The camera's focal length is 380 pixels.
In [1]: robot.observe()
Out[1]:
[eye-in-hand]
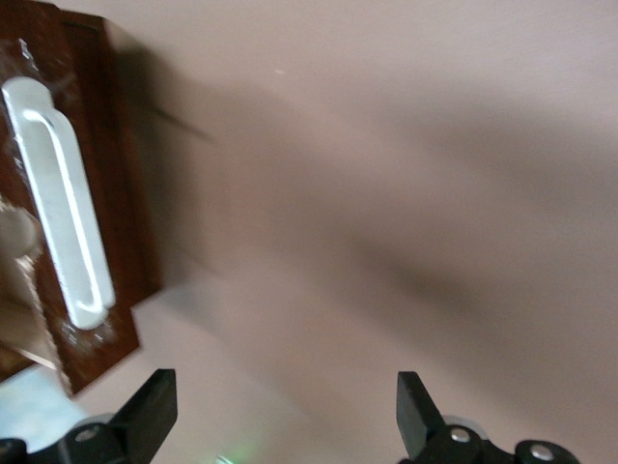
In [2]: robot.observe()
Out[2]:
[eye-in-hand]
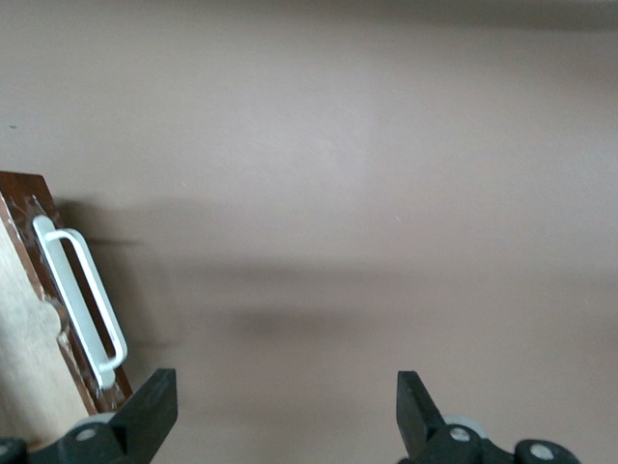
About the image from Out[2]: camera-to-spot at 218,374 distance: 621 millimetres.
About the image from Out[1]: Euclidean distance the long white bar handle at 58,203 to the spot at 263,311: 250 millimetres.
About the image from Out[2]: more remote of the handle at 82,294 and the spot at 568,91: The spot at 568,91.
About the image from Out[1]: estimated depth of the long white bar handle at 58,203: 317 millimetres.
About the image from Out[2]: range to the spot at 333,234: 592 millimetres.
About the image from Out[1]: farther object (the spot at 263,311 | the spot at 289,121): The spot at 263,311.
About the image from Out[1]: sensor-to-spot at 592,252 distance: 279 millimetres.
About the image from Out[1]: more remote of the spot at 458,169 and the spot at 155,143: The spot at 155,143.
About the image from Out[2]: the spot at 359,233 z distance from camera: 593 millimetres.
